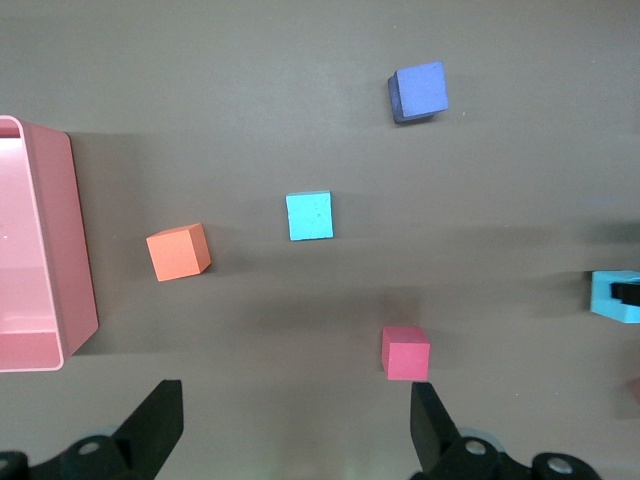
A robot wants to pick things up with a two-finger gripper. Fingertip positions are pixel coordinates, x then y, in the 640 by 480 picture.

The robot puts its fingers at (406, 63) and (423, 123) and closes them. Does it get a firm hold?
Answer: Yes

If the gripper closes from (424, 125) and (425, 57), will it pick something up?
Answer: Yes

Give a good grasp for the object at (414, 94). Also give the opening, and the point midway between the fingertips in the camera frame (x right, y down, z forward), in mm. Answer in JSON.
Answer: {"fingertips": [[414, 125], [420, 61]], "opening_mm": 80, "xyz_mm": [123, -198, 507]}

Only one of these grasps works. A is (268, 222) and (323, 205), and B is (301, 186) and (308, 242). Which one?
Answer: B

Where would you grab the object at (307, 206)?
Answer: [[283, 216], [338, 211]]

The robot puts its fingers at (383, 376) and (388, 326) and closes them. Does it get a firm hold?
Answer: Yes

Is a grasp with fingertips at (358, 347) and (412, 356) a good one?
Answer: No

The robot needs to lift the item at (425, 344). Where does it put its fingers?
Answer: [[380, 368], [427, 333]]

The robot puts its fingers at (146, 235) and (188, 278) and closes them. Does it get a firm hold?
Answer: Yes

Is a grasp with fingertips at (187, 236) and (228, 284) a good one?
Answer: No

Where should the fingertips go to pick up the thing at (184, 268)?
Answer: [[172, 222], [195, 278]]

